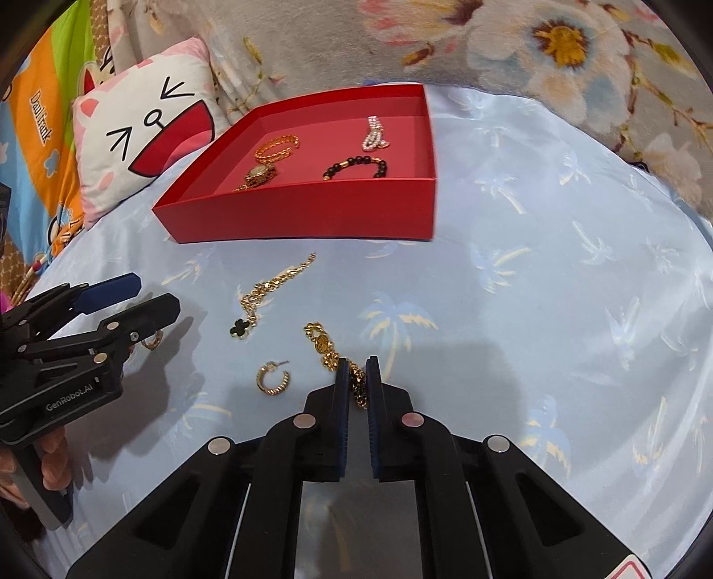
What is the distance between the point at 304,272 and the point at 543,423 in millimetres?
167

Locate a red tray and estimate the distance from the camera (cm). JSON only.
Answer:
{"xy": [312, 214], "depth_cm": 17.9}

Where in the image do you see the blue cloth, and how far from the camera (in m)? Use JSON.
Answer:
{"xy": [557, 290], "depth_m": 0.143}

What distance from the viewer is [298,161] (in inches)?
10.78

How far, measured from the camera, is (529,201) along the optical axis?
0.191 metres

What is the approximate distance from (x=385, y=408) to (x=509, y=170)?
0.240 meters

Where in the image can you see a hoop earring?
(273, 379)

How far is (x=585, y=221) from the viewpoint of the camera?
168mm

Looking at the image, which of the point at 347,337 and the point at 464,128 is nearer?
the point at 347,337

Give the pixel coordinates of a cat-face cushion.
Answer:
(147,120)

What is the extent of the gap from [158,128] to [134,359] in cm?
44.9

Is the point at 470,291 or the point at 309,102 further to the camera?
the point at 309,102

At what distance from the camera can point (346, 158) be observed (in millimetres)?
259

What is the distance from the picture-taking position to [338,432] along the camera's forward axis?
76 mm

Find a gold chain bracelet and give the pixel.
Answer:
(322, 343)

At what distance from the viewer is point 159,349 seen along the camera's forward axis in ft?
0.498

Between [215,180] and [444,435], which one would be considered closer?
[444,435]

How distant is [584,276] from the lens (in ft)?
0.471

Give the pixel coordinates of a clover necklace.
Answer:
(264, 287)

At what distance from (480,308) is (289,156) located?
267mm

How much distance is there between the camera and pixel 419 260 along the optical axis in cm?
17.5

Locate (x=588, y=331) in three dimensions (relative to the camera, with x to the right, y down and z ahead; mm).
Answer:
(138, 19, 122)

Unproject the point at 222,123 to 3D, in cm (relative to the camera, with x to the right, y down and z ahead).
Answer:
(-27.3, -35.4, 41.9)
